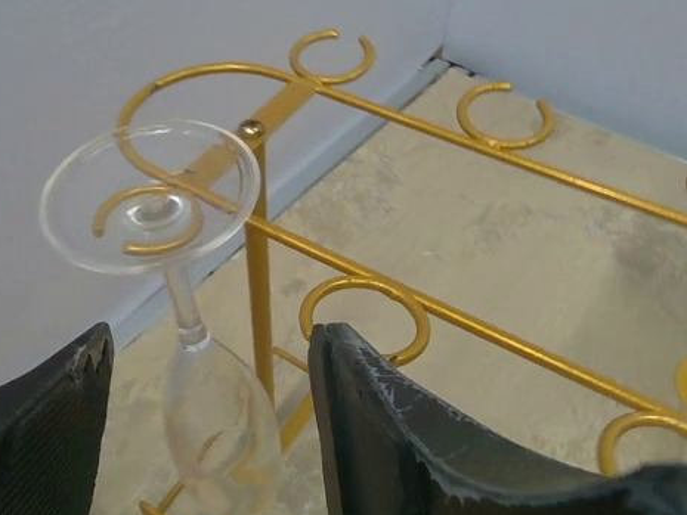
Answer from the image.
What's the camera's distance to the point at (513, 266)? Answer in a sentence. Answer: Measured from the camera, the point at (513, 266) is 63 cm away.
What's the camera's distance to the point at (59, 437)? Answer in a sentence. Answer: Measured from the camera, the point at (59, 437) is 10 cm away.
What's the camera's distance to the point at (3, 428)? Answer in a sentence. Answer: Measured from the camera, the point at (3, 428) is 8 cm away.
What's the camera's distance to the point at (445, 260)? Answer in a sentence. Answer: Measured from the camera, the point at (445, 260) is 63 cm away.
What's the camera's distance to the point at (634, 75)? Answer in a sentence. Answer: Measured from the camera, the point at (634, 75) is 77 cm away.
